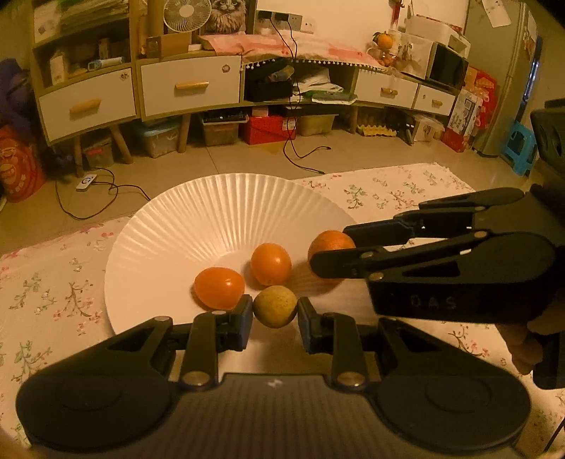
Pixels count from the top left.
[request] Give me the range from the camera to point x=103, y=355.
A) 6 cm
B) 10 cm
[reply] A)
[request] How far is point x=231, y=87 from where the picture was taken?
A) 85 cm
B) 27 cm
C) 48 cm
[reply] A)
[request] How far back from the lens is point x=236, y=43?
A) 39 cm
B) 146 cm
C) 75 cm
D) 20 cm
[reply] C)
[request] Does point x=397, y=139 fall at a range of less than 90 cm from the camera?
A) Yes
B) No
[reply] B)
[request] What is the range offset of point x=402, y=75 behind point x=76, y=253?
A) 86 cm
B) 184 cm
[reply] A)
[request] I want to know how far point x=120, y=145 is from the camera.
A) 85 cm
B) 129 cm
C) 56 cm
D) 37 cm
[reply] A)
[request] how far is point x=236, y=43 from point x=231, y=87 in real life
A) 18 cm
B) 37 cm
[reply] A)
